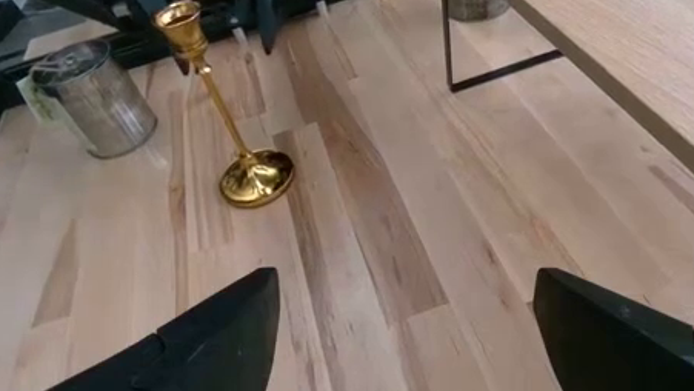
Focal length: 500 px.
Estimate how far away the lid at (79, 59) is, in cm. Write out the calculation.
Actual size ≈ 7.3 cm
Endpoints: (33, 78), (107, 48)
Apparent size = √((107 - 33)² + (78 - 48)²) = 80 px
Distance from the camera = focal length × actual size / apparent size = 500 × 7.3 / 80 = 45.6 cm
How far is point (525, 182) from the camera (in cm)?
39.0
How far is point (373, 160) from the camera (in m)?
0.44
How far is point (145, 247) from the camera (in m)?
0.42
